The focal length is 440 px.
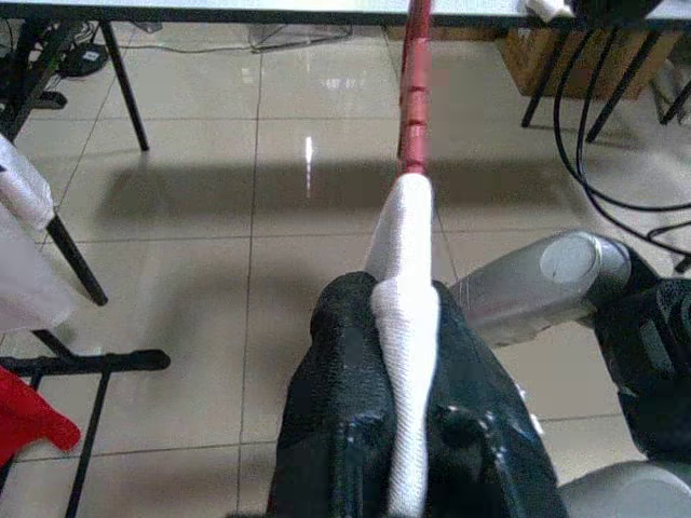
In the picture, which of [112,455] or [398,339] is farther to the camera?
[112,455]

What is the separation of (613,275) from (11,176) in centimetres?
69.1

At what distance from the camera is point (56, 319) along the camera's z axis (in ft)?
2.423

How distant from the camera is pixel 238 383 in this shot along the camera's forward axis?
945 millimetres

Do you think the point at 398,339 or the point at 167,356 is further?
the point at 167,356

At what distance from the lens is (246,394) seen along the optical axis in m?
0.932

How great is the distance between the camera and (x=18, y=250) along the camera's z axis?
62.9 centimetres

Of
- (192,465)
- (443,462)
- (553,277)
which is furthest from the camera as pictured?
(192,465)

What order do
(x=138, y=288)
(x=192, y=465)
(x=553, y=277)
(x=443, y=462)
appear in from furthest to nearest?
(x=138, y=288) > (x=192, y=465) > (x=553, y=277) > (x=443, y=462)

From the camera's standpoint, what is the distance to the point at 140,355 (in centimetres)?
94.9

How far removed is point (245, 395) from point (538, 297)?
71.7 centimetres

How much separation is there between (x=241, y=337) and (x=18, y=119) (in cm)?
58.3

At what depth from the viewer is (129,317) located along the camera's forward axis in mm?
1031

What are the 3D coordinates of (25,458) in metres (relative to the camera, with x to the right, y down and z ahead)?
(-0.632, 0.380, 0.849)

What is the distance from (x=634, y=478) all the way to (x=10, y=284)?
0.786 meters

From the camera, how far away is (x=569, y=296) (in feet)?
1.178

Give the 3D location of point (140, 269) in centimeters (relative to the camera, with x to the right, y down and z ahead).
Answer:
(-53.2, 1.7, 110.8)

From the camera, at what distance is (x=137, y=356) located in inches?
37.40

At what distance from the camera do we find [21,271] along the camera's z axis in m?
0.648

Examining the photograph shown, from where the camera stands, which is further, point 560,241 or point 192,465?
point 192,465

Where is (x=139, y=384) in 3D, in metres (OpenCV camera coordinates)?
(-0.451, 0.263, 0.936)

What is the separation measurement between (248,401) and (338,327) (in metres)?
0.929

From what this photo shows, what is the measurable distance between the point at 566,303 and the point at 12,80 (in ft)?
2.901
